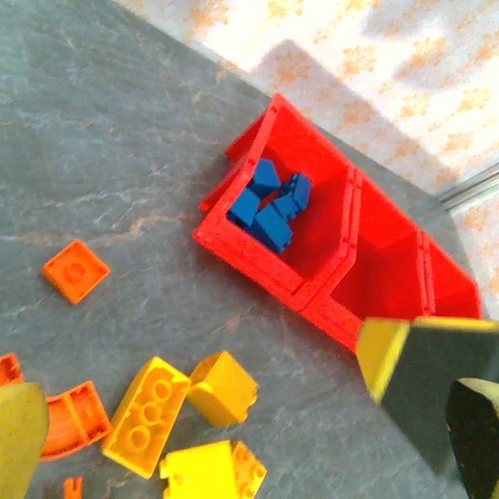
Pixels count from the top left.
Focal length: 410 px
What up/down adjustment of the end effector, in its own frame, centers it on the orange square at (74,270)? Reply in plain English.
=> The up/down move of the end effector in its own frame that lines it up with the orange square at (74,270) is 6.0 cm down.
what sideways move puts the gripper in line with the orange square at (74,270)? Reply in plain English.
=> 11.4 cm to the left to line up with the orange square at (74,270).
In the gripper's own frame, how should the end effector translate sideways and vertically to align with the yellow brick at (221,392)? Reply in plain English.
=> To line the gripper up with the yellow brick at (221,392) in its own frame, it should move 1.5 cm to the left and 13.5 cm down.
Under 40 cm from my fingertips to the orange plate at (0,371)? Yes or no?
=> Yes.
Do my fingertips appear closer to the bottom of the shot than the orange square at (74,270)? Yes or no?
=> Yes.
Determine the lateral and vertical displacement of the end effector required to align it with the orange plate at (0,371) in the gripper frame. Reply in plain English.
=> The sideways and vertical offset from the gripper's axis to the orange plate at (0,371) is 13.2 cm to the left and 8.3 cm down.
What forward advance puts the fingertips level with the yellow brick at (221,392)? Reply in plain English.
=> I'd say 13.8 cm.
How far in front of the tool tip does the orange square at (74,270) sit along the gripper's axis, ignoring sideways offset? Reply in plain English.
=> About 17.0 cm.
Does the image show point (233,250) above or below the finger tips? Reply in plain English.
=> In the image, point (233,250) is above the finger tips.
